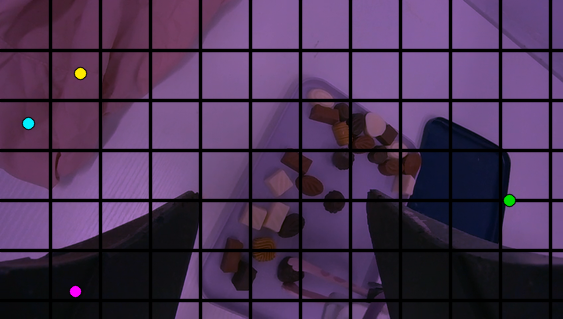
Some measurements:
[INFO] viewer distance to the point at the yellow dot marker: 0.25 metres
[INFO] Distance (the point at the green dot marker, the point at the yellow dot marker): 0.64 metres
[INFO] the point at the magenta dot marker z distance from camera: 0.06 metres
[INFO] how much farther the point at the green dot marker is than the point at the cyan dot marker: 0.24 metres
